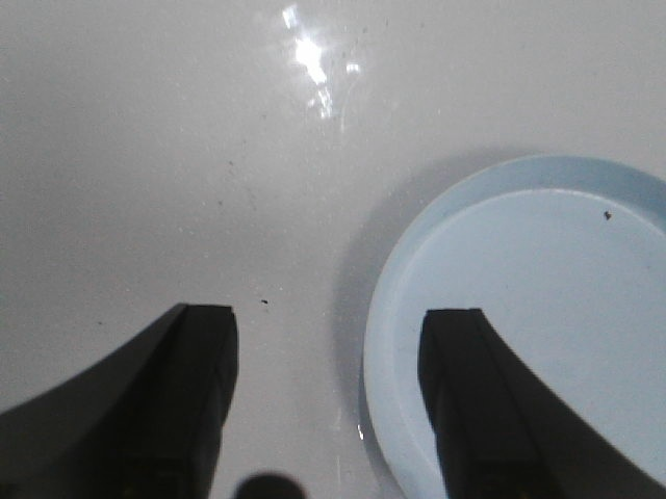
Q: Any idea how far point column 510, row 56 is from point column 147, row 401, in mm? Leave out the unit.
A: 241
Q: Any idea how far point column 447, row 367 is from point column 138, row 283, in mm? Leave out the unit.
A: 177
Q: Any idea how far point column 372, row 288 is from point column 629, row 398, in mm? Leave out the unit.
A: 126
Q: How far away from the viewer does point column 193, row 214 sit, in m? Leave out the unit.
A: 0.239
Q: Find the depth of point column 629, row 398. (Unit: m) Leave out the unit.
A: 0.232
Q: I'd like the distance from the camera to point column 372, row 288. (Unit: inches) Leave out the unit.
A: 9.3
